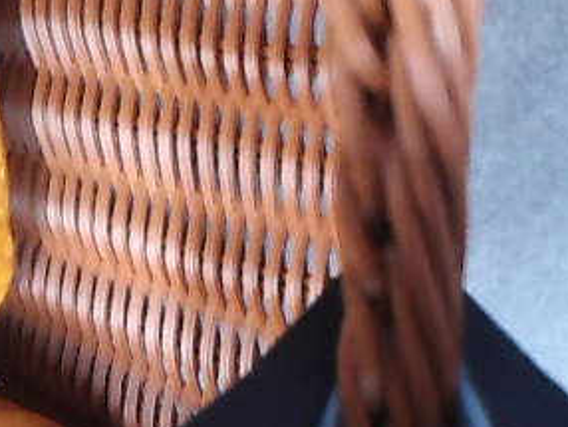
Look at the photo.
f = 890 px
In this image, which is closer: the spot at x=215, y=277 or the spot at x=300, y=390?
The spot at x=300, y=390
Can you tell me whether the spot at x=553, y=424 or the spot at x=229, y=207 is closer to the camera?
The spot at x=553, y=424
Is the spot at x=253, y=416 in excess of 2.2 inches from the lens? Write 1 for yes and 0 for no.
1
